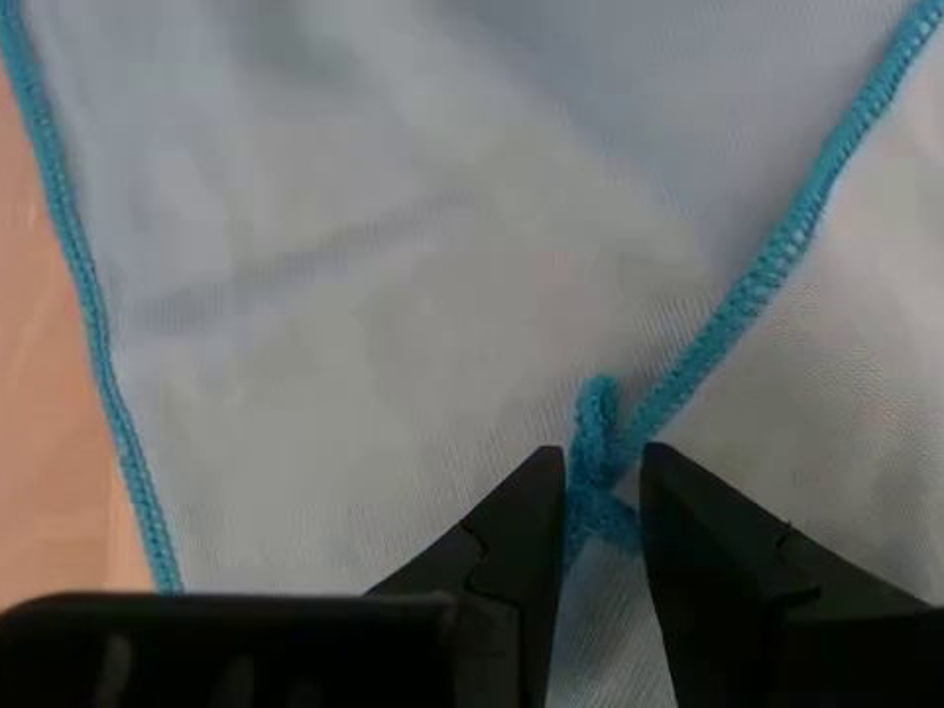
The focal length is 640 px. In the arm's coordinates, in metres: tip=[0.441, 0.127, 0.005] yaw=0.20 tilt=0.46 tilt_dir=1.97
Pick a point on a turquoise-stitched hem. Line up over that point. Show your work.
Turquoise-stitched hem: at (54, 189)
Where the gripper would land: (602, 467)
Gap right in the image ≈ -0.115 m
Gap up in the image ≈ 0.058 m
Image right, in the arm's axes = (cos(yaw), sin(yaw)) = (cos(0.20), sin(0.20)) = (0.980, 0.199)
Image up, in the arm's axes = (-sin(yaw), cos(yaw)) = (-0.199, 0.980)
Move = gap right × image right + gap up × image up = -0.115 × (0.980, 0.199) + 0.058 × (-0.199, 0.980) = (-0.124, 0.034) m
New position = tip + move = (0.441, 0.127) + (-0.124, 0.034) = (0.317, 0.161) m
Length of the move = √((-0.124)² + 0.034²) = 0.129 m
Lined up already (within 0.02 m)? 0.129 ≥ 0.02, so no
